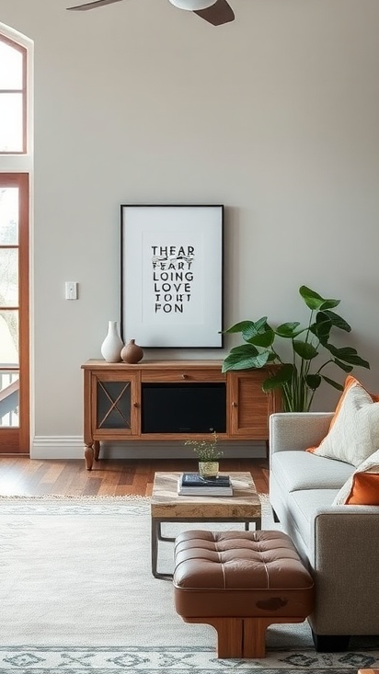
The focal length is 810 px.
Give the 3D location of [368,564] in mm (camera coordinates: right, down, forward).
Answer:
(605, 769, 2800)

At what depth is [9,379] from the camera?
6084 mm

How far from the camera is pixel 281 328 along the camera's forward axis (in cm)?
549

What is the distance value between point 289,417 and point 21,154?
2.94m

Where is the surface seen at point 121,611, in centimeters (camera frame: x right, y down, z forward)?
(-26, 107, 321)

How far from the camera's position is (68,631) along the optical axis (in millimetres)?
3013

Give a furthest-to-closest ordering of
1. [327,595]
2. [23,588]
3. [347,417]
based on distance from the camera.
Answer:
[347,417] → [23,588] → [327,595]

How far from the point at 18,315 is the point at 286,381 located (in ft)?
6.76

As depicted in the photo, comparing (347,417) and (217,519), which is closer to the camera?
(217,519)

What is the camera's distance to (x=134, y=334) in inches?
233

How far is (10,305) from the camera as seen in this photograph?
19.9 feet

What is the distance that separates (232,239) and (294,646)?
352cm

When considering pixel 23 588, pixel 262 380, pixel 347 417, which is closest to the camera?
pixel 23 588

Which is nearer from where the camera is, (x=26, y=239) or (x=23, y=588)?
(x=23, y=588)

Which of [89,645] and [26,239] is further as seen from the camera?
[26,239]

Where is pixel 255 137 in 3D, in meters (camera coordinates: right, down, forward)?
(0.48, -1.45, 5.90)

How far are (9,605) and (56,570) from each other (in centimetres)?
43

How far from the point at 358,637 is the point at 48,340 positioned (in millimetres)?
3524

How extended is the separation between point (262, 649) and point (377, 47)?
4.54m

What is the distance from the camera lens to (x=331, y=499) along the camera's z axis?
342 centimetres

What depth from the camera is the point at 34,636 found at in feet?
9.71

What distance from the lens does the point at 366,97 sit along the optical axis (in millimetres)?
5891

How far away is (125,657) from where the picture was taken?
2.81m
